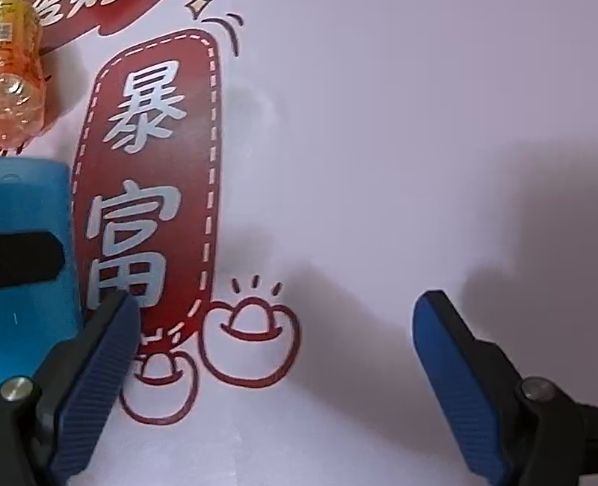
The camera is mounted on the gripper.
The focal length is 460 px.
How far is it from the spot at pixel column 529, row 4 over to the spot at pixel column 60, row 50? In centimetres, please. Roughly is fine. -> 35 cm
Which is the closer of the two, the spot at pixel column 529, row 4 or the spot at pixel column 310, row 371? -> the spot at pixel column 310, row 371
For the spot at pixel column 213, row 86 and the spot at pixel column 381, row 431, which is farther from the camera? -> the spot at pixel column 213, row 86
the spot at pixel column 510, row 200 or the spot at pixel column 313, row 51 nearer to camera -> the spot at pixel column 510, row 200
I'd like the distance from the camera to the spot at pixel column 60, row 50. In centimetres, please. Roughly is fine. -> 31 cm
Let me check the distance from the spot at pixel column 313, row 51 to the spot at pixel column 381, row 431. In centimetres, please. Roughly is fine. -> 19 cm
How far does the spot at pixel column 213, row 86 sit from the spot at pixel column 310, row 371? In centimetres, please. Roughly is fine. -> 17 cm
